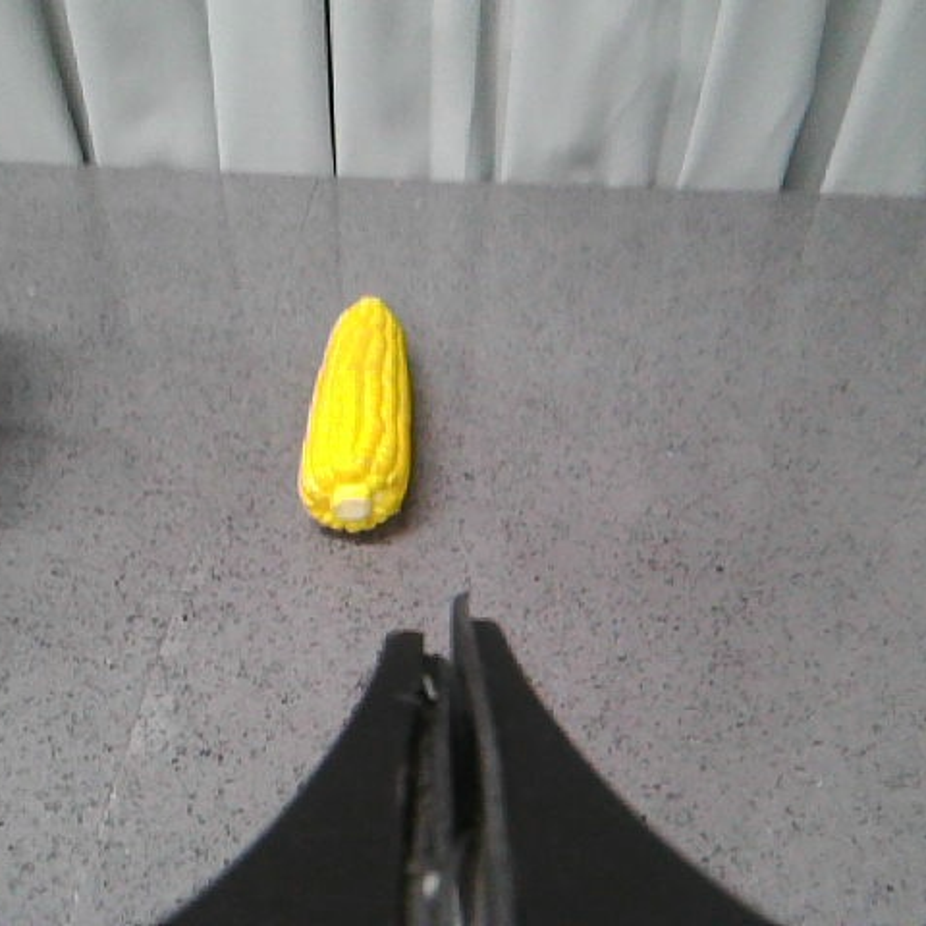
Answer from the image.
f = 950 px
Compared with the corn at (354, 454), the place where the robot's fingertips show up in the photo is lower.
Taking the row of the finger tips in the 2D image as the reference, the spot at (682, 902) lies below it.
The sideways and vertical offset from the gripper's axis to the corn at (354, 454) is 0.038m left and 0.080m down.
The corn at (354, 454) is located 0.302m from the end effector's fingertips.
